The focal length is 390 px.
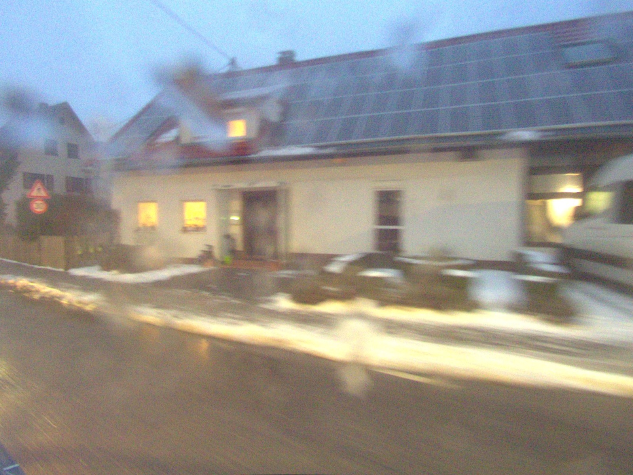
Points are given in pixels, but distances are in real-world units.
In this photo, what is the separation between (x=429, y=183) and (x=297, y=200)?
4.19m

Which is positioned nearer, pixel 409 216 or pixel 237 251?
pixel 409 216

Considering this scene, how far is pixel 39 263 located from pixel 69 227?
73.0 inches

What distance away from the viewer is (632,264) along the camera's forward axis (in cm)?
719

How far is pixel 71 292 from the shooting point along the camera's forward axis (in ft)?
31.5

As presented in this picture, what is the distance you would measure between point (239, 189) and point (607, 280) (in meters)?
10.4

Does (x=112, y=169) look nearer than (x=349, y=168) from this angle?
No

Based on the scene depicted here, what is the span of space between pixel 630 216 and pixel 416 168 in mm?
5506

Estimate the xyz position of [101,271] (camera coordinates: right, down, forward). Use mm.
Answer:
(-7344, 1136, 13072)

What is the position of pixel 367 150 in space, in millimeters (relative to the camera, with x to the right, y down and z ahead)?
(1484, -2462, 11603)

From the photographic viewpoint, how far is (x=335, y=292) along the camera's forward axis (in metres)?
6.93

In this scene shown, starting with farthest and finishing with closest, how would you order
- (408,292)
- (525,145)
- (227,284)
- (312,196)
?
(312,196) → (525,145) → (227,284) → (408,292)

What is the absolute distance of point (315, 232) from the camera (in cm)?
1300

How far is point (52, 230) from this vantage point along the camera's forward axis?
1570 cm

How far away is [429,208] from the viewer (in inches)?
467

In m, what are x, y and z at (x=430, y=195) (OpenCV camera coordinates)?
(3.33, -1.19, 11.85)

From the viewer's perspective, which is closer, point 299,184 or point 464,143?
point 464,143

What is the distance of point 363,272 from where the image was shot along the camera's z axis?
23.0ft

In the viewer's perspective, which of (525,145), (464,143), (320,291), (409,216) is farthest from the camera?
(409,216)

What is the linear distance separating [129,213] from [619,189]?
1527cm

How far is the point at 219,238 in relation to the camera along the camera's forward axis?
1344cm

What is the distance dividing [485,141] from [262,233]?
7.49m

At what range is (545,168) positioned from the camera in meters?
10.8
